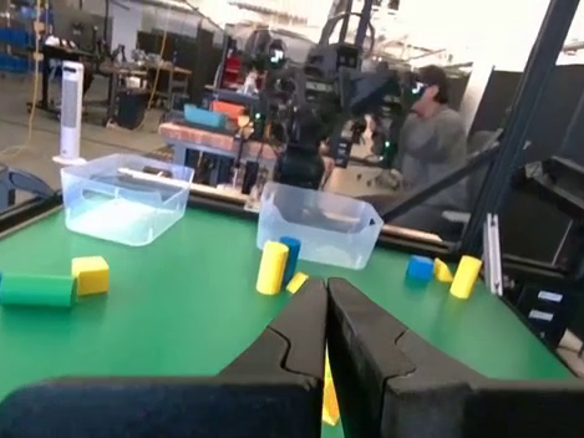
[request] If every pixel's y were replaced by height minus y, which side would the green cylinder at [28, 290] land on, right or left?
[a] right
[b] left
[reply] [b] left
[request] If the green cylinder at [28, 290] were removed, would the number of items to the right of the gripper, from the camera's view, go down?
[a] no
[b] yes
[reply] [a] no
